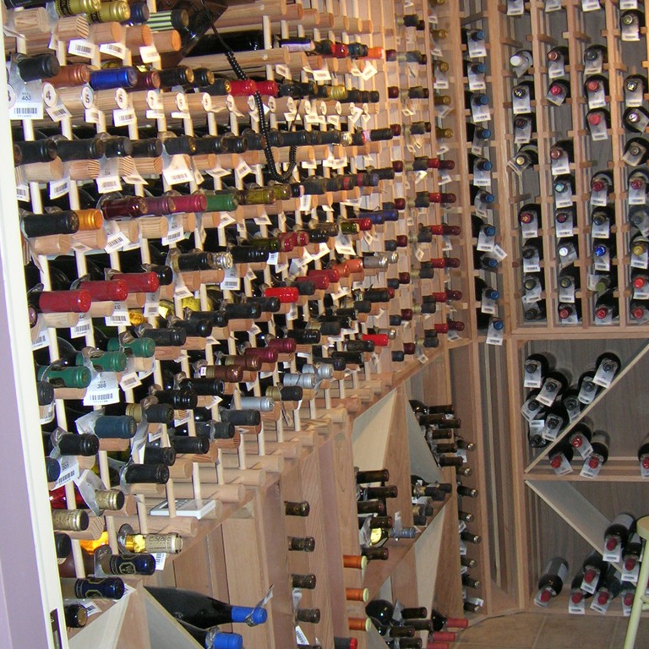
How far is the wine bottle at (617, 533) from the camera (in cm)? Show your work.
Edges: (631, 514), (607, 559)
Physical size ≈ 18.4 cm
Size in the image = sqrt((631 - 607)^2 + (559 - 514)^2) = 51 px
Focal length ≈ 880 px
Distance = focal length * physical size / size in the image = 880 * 18.4 / 51 = 317.5 cm
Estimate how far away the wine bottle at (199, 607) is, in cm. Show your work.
Edges: (146, 589), (267, 617)
Physical size ≈ 22.1 cm
Size in the image = sqrt((267 - 146)^2 + (617 - 589)^2) = 124 px
Distance = focal length * physical size / size in the image = 880 * 22.1 / 124 = 156.8 cm
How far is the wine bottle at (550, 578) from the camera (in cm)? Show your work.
Edges: (562, 557), (541, 606)
Physical size ≈ 20.1 cm
Size in the image = sqrt((562 - 541)^2 + (606 - 557)^2) = 53 px
Distance = focal length * physical size / size in the image = 880 * 20.1 / 53 = 333.7 cm
